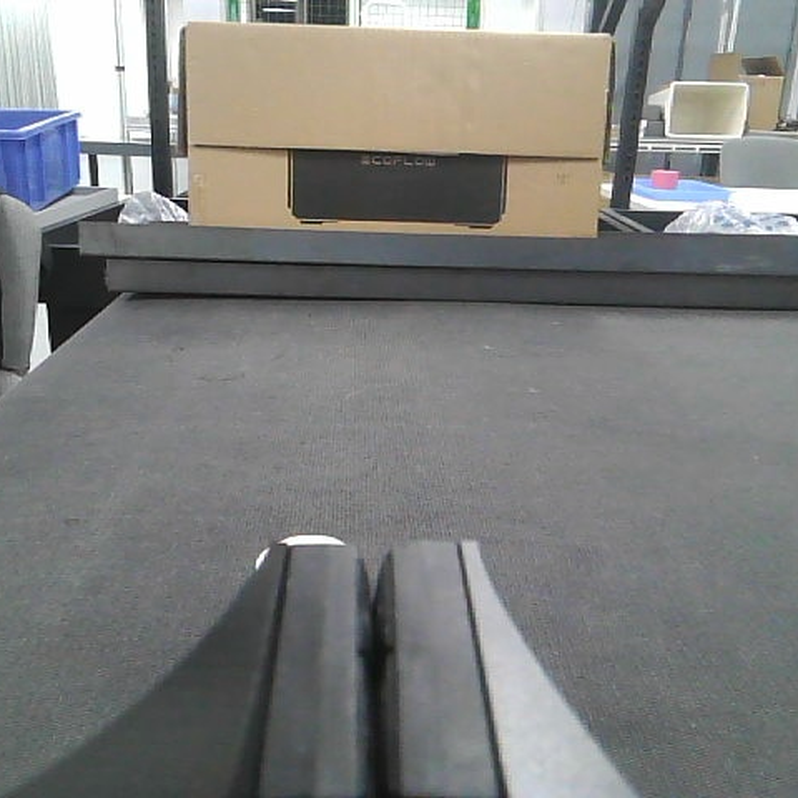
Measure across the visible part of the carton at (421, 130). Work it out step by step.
Physical span ≈ 46.0 cm
Opposite edges: (184, 123), (604, 136)
Apparent span = sqrt((604 - 184)^2 + (136 - 123)^2) = 420 px
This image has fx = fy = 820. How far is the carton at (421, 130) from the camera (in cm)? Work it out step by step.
Distance = focal length * physical span / apparent span = 820 * 46.0 / 420 = 89.8 cm
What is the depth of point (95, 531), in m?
0.456
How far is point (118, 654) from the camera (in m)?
0.362
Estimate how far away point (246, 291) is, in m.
0.921
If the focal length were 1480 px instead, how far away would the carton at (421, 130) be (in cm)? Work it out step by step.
Distance = focal length * physical span / apparent span = 1480 * 46.0 / 420 = 162.1 cm
